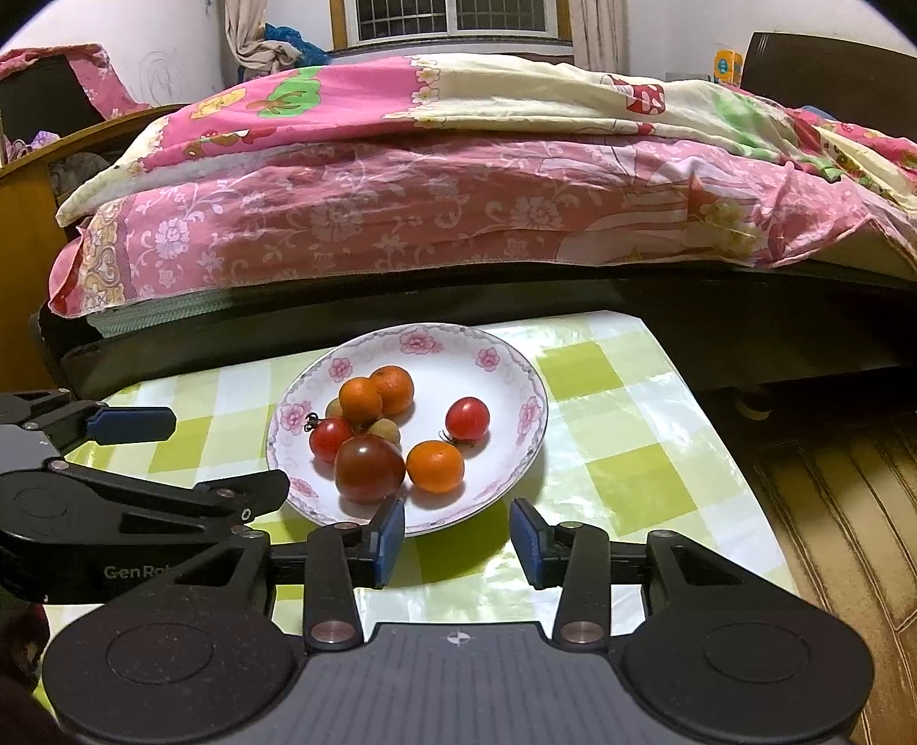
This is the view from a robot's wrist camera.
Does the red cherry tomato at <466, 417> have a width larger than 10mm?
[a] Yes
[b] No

[a]

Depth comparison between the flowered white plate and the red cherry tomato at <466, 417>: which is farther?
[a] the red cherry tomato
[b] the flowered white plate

[b]

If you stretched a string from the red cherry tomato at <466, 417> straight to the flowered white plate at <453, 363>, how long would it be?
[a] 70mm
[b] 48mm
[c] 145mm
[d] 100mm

[a]

